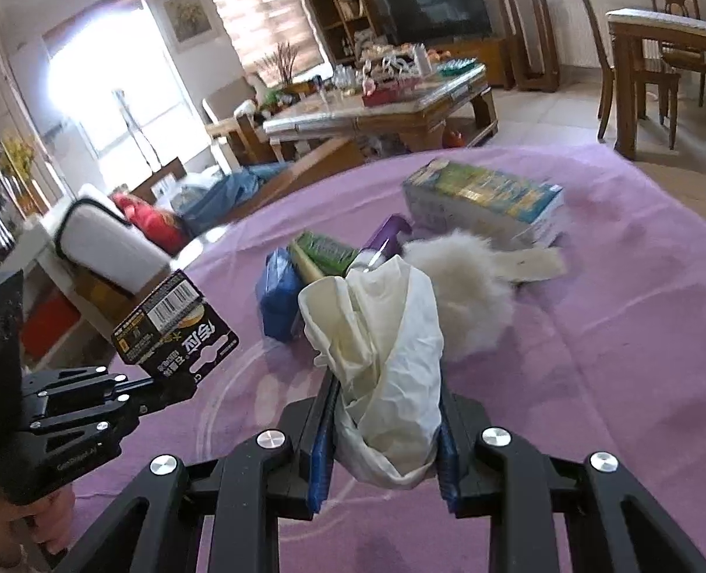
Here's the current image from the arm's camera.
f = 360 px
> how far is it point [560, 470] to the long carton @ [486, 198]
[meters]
0.199 metres.
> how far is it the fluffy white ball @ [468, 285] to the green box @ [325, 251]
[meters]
0.142 metres.
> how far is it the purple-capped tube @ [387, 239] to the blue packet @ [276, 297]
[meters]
0.093 metres.
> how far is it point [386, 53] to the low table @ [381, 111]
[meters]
0.750 metres.
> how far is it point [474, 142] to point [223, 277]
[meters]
1.863 metres.
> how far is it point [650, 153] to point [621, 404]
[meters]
1.977 metres.
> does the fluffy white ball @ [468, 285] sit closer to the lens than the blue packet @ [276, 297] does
Yep.
